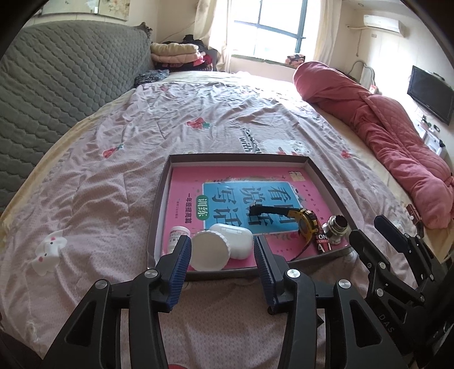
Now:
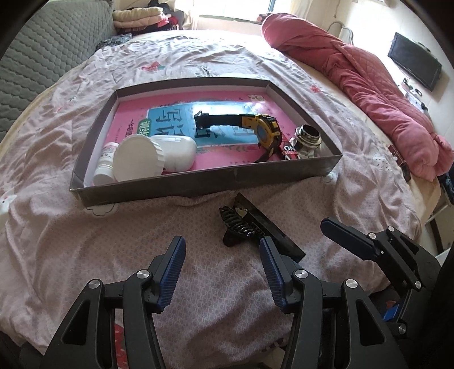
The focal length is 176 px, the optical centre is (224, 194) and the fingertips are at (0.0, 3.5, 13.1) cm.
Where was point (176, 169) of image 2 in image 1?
[238, 258]
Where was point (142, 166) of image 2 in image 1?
[214, 258]
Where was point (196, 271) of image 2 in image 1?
[249, 332]
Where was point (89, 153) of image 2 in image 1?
[156, 228]
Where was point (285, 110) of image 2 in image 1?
[320, 191]
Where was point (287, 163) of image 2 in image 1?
[320, 257]
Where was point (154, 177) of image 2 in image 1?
[225, 271]
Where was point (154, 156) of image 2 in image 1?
[226, 253]
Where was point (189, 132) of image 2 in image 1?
[244, 217]
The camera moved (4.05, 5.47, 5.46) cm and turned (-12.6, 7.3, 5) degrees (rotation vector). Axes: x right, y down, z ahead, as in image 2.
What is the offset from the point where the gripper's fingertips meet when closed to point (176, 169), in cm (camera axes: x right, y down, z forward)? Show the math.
In image 1: (238, 258)
Lens distortion: too large to triangulate
Depth by eye: about 16.4 cm
Right of the camera = (x - centre x) * depth / focal length = (176 - 224) * 16.4 / 176 = -4.5 cm
Down from the camera = (y - centre y) * depth / focal length = (169 - 194) * 16.4 / 176 = -2.3 cm
Offset = (right, down, depth) - fingertips = (-4.5, -2.3, 16.4) - (0.0, 3.5, 13.1) = (-4.5, -5.8, 3.3) cm
Would closing now pinch that exact spot? no
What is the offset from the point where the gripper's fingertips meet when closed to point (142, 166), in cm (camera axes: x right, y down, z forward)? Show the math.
In image 1: (214, 258)
Lens distortion: too large to triangulate
Depth by eye: about 13.9 cm
Right of the camera: about -7.1 cm
Down from the camera: about -2.4 cm
Offset = (right, down, depth) - fingertips = (-7.1, -2.4, 13.9) - (0.0, 3.5, 13.1) = (-7.1, -5.9, 0.8) cm
Would closing now pinch that exact spot? no
